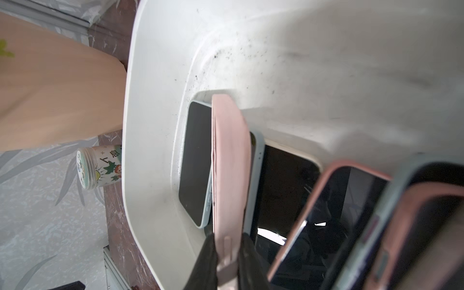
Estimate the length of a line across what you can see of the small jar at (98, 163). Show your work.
Real size ≈ 7.9 cm
Opposite edges: (98, 146), (100, 186)
Size in the image = √((100 - 98)² + (186 - 146)²) = 40 px
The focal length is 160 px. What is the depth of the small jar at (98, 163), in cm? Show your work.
Depth = focal length · real size / size in the image = 160 · 7.9 / 40 = 31.6 cm
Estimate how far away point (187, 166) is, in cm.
23.2
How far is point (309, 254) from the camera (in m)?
0.131
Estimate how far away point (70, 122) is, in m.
0.273
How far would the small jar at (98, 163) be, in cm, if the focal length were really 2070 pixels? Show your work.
Depth = focal length · real size / size in the image = 2070 · 7.9 / 40 = 408.8 cm
